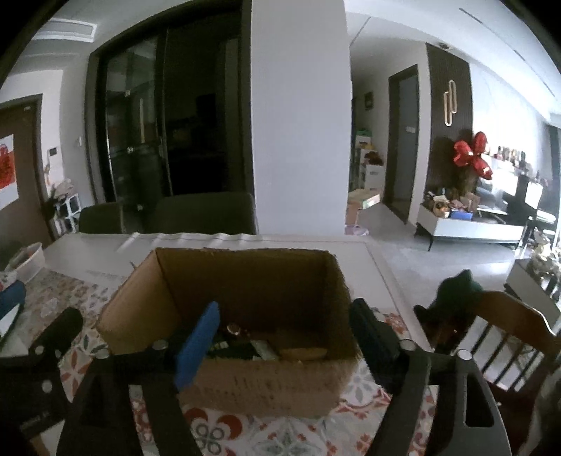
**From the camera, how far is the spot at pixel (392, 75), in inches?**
84.2 in, roughly.

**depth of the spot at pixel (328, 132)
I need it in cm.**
It's about 114.8 cm away.

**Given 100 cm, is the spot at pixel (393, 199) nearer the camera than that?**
no

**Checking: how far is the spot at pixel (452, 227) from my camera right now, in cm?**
Looks like 170.4 cm.

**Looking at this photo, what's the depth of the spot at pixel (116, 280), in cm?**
It's 42.5 cm away.

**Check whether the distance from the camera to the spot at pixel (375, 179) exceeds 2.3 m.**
yes

